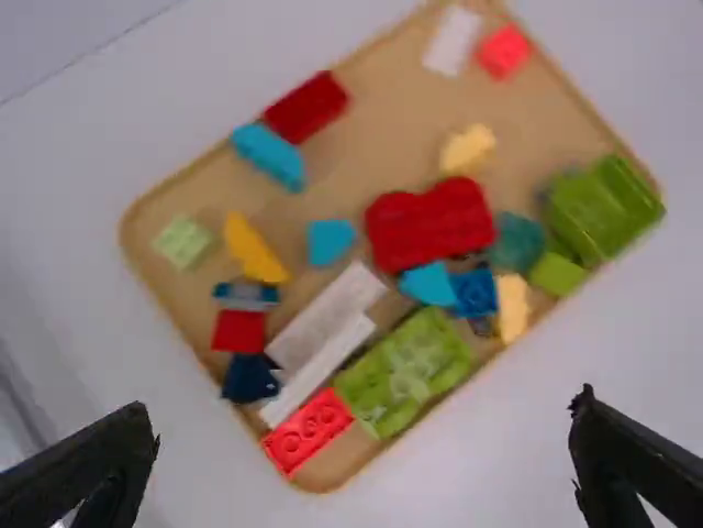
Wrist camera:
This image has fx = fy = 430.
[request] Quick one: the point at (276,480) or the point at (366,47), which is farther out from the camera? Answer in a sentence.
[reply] Of the point at (366,47) and the point at (276,480), the more remote from the camera is the point at (366,47).
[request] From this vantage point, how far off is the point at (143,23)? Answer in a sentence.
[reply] The camera's distance to the point at (143,23) comes out to 369mm.
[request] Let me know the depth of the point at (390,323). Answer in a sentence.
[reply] The range from the camera to the point at (390,323) is 334mm.
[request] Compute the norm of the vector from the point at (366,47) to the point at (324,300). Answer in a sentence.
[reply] As the crow flies, the point at (366,47) to the point at (324,300) is 218mm.
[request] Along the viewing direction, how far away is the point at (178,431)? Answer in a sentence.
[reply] The point at (178,431) sits 318mm from the camera.
